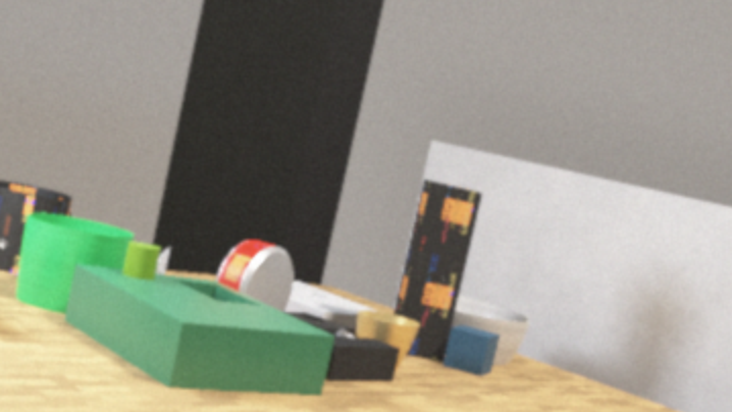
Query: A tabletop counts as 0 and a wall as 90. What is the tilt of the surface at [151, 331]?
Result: Approx. 90°
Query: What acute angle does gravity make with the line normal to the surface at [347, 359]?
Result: Approx. 90°
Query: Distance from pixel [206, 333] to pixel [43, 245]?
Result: Approx. 9.5in
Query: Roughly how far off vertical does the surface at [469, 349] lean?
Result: Approx. 0°
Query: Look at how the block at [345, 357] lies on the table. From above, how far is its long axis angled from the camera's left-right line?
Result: Approx. 45°
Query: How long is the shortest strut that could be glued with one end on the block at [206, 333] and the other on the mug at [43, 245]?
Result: Approx. 0.8in
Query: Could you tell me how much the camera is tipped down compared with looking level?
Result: Approx. 3°
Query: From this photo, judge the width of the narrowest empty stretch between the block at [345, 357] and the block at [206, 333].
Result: Approx. 1.3in
